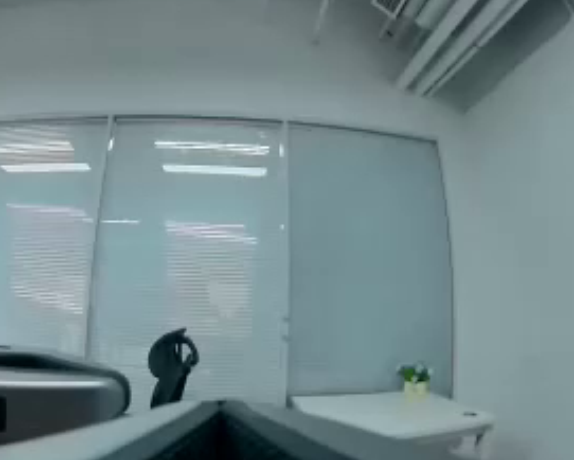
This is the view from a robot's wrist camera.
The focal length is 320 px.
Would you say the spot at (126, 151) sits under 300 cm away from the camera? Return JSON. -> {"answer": true}
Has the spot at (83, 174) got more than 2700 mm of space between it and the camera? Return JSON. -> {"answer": false}
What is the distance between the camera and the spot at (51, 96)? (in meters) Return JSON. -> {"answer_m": 1.729}
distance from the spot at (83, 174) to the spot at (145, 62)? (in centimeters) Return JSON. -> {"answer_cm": 88.2}
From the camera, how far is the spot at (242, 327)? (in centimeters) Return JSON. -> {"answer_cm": 169.4}
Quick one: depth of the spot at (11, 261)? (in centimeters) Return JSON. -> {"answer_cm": 148.0}
